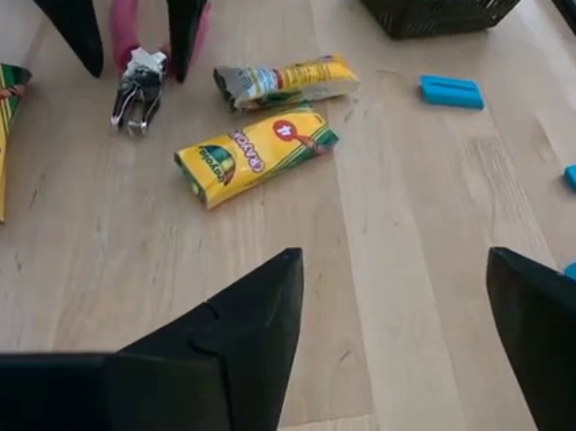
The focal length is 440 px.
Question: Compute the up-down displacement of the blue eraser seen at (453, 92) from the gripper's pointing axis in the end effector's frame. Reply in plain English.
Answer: Roughly 6 mm up.

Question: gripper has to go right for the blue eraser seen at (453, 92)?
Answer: Yes.

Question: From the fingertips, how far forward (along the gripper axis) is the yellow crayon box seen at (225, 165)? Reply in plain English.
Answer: Approx. 136 mm.

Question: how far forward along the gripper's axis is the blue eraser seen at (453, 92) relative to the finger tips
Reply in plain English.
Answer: Close to 262 mm.

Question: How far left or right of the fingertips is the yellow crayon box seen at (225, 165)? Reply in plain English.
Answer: Something like 81 mm to the left.

